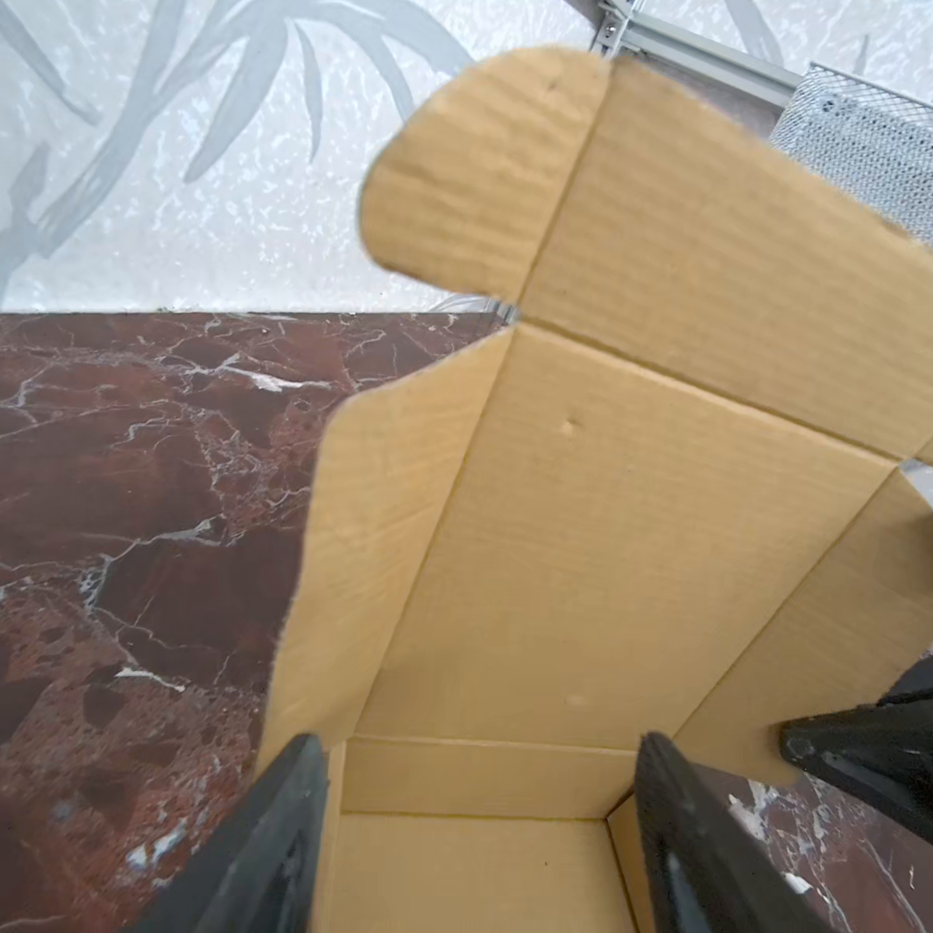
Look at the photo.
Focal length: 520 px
In the left-right direction, the cardboard box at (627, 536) is displaced from the claw by 4.3 centimeters to the right.
The cardboard box appears at a camera distance of 15.7 centimeters.
